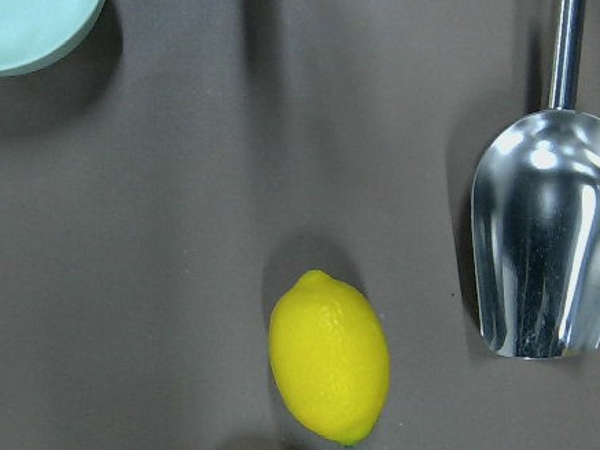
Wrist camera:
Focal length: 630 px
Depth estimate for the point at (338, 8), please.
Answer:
40.7 centimetres
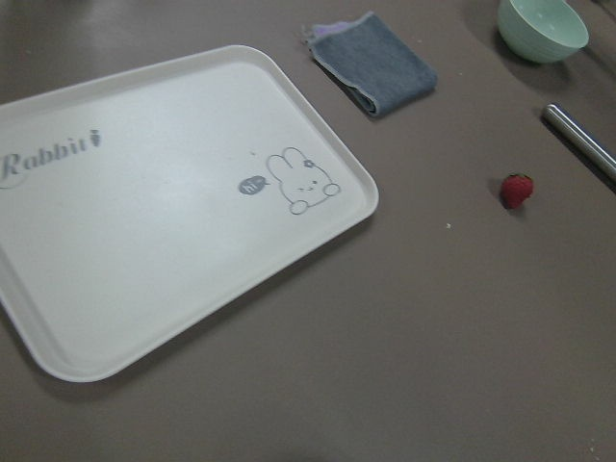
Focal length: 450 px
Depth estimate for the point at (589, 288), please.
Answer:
46.9 centimetres
